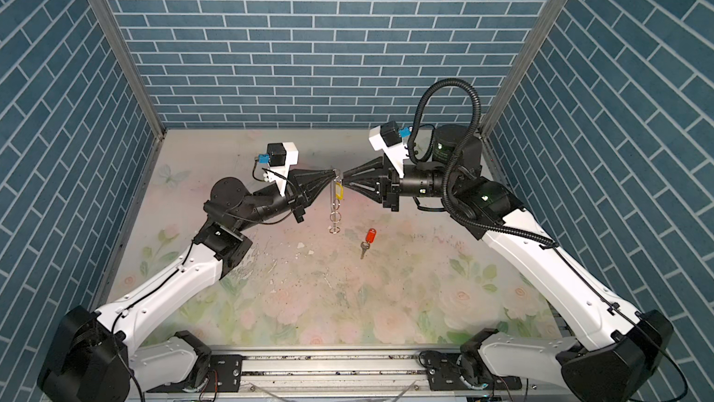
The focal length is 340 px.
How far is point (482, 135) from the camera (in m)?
1.279
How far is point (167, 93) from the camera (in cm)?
114.7
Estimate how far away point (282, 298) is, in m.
0.860
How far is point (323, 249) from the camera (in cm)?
94.5
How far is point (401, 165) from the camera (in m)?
0.589
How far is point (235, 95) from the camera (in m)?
1.159
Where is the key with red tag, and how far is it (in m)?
(371, 235), 0.966 m
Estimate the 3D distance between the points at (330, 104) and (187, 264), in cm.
79.3
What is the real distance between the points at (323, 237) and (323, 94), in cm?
47.8
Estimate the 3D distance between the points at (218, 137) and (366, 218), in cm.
59.5
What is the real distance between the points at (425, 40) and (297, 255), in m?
0.716
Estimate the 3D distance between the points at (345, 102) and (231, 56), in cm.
40.2
